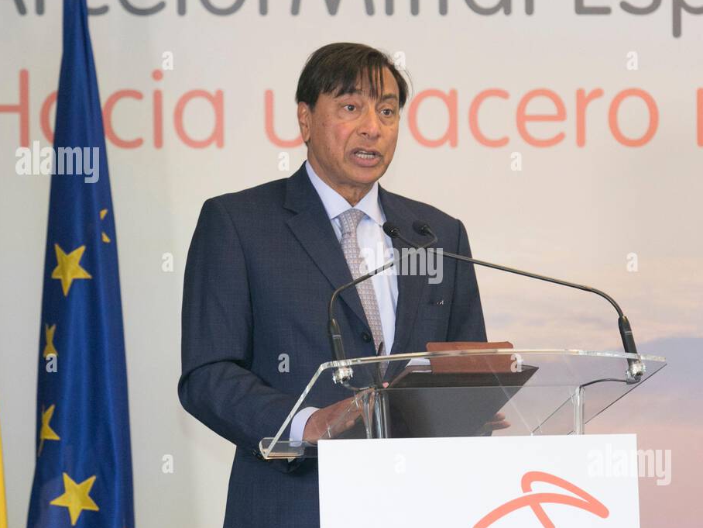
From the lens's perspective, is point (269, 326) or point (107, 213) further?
point (107, 213)

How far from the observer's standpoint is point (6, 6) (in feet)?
14.3

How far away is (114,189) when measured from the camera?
14.2 feet

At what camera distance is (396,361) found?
6.74 feet

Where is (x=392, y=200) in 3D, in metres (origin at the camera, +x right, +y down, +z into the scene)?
(0.11, -0.17, 3.15)

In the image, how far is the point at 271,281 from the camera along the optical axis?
9.24 ft

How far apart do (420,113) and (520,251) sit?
62 cm

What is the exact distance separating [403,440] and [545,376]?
1.02 ft

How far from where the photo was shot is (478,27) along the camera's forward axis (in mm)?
4390

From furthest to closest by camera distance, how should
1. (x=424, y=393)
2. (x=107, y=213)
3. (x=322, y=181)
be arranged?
1. (x=107, y=213)
2. (x=322, y=181)
3. (x=424, y=393)

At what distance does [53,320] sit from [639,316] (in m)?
2.03

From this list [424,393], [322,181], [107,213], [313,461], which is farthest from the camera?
[107,213]

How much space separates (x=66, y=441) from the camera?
12.9 ft

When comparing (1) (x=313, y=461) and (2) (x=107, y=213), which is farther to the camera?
(2) (x=107, y=213)

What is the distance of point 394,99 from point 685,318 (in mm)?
1768

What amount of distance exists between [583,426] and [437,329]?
0.60 metres

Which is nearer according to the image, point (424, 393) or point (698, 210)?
point (424, 393)

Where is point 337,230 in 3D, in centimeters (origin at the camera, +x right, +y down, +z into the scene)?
(-3, -8, 300)

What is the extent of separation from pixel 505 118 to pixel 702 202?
30.6 inches

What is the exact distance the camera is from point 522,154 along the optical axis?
436 cm

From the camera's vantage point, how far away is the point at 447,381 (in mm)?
2078

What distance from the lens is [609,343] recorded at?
13.9 feet

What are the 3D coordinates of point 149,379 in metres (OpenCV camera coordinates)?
(-0.71, 0.41, 4.28)
